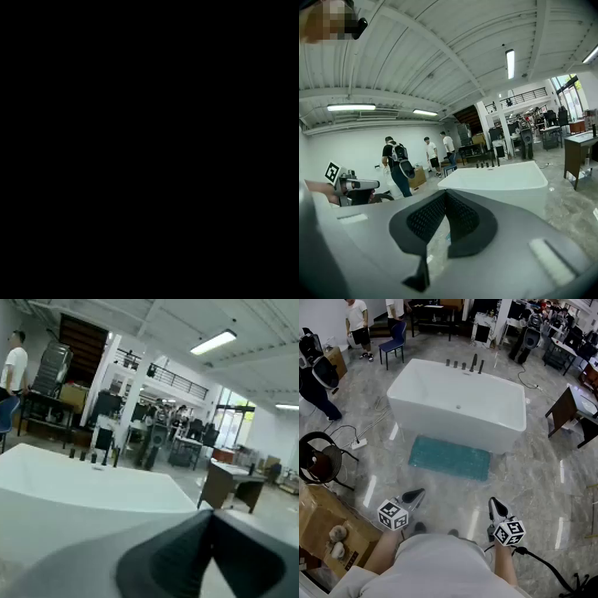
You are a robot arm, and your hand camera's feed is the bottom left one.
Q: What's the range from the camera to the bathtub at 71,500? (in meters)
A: 1.297
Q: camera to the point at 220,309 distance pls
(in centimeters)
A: 220.8
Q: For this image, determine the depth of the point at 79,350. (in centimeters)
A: 519.8
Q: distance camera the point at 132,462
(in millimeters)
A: 4566
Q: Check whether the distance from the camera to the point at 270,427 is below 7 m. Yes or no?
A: yes
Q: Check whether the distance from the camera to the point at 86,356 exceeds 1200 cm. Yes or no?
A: no
